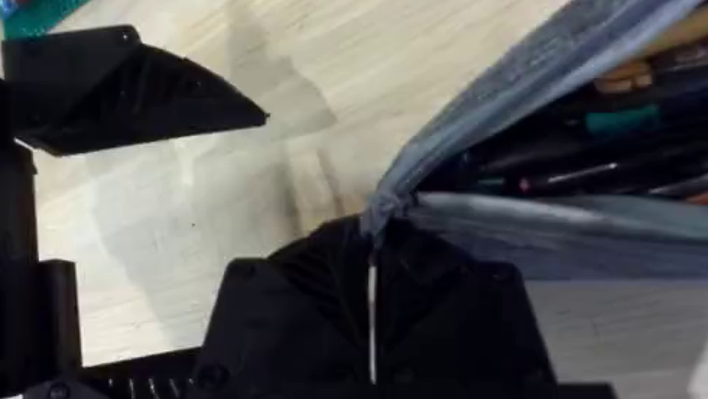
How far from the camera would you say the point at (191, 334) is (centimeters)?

35.2 cm

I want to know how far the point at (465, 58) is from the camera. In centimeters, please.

24.8 cm

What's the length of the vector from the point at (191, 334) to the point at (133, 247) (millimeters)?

81 mm

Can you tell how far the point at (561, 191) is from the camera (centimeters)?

19.9 cm

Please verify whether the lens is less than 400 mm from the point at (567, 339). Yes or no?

Yes

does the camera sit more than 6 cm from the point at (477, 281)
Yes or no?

Yes

